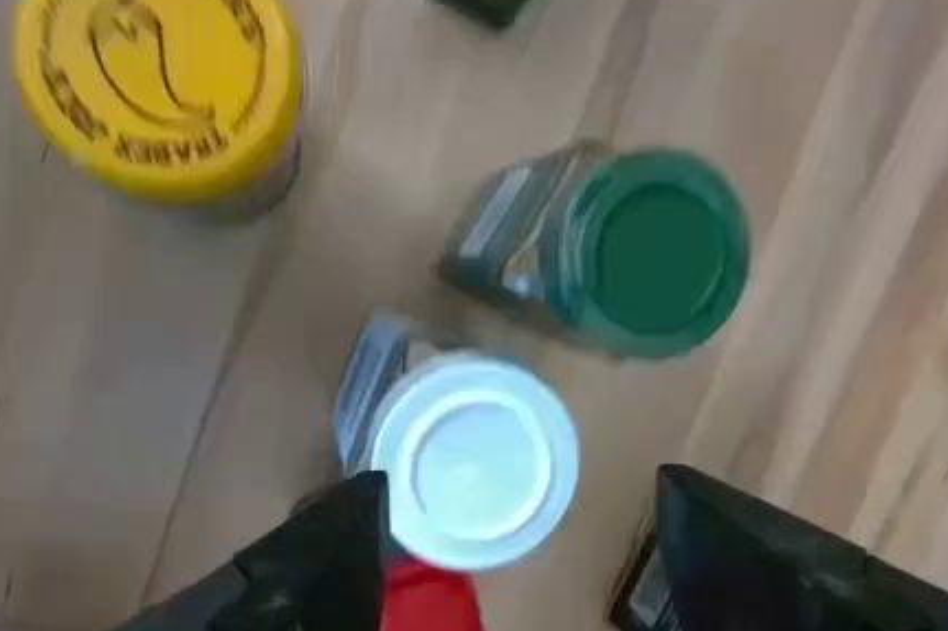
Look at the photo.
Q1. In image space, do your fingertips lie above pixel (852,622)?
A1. Yes

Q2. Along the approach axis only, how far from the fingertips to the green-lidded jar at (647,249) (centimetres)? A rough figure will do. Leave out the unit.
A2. 5

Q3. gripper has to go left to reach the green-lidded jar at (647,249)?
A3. No

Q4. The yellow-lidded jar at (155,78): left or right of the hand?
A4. left

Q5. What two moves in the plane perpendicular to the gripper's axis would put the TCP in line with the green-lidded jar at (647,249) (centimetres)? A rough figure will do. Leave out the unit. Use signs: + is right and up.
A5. 3, 3

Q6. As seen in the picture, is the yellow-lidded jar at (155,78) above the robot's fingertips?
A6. Yes

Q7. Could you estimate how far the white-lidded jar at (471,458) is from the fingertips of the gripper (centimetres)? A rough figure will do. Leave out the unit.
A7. 3

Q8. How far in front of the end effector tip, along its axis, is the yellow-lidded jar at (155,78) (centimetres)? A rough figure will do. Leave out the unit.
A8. 3

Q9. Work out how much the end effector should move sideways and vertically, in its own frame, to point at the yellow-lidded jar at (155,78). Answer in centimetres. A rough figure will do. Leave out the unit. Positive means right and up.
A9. -6, 6

